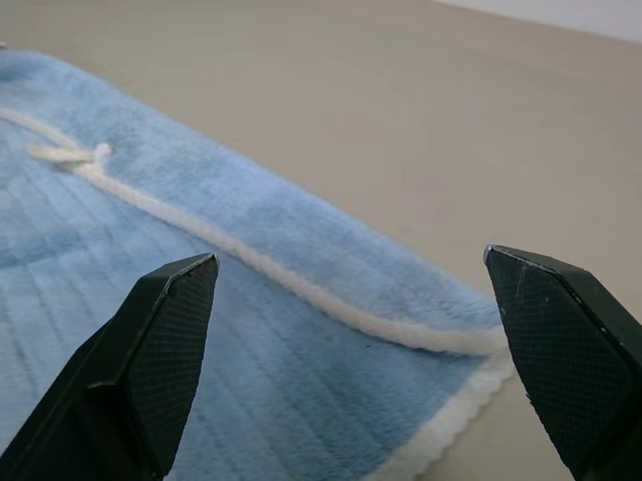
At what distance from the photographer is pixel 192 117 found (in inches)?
10.44

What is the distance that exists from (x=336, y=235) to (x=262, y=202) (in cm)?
4.3

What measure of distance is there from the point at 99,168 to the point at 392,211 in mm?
161

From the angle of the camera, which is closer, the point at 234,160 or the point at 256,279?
the point at 256,279

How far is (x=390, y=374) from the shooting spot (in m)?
0.129

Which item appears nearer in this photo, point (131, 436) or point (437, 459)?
point (131, 436)

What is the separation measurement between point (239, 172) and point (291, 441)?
14.3 centimetres

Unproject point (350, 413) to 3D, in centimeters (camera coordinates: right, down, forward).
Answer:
(1.1, 5.3, 12.0)

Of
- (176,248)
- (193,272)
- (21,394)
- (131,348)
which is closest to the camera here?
(131,348)

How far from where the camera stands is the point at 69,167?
0.219m

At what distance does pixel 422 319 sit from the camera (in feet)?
0.455

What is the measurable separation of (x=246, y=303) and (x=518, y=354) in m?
0.094

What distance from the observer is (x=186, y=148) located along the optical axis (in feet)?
0.769

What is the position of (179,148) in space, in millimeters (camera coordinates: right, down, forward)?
(-81, -54, 234)

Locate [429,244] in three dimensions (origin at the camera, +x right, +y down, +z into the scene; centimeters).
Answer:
(4.9, 0.2, 16.9)

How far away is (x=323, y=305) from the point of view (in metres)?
0.146

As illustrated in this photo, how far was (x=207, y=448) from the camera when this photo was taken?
0.110m

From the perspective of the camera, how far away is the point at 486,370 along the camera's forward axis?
0.126 m

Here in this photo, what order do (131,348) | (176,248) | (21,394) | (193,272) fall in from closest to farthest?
(131,348)
(193,272)
(21,394)
(176,248)

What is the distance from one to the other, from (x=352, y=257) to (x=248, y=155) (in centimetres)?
10.0

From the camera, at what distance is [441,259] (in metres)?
0.163

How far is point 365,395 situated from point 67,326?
10.9 centimetres

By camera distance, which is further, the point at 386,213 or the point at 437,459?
the point at 386,213
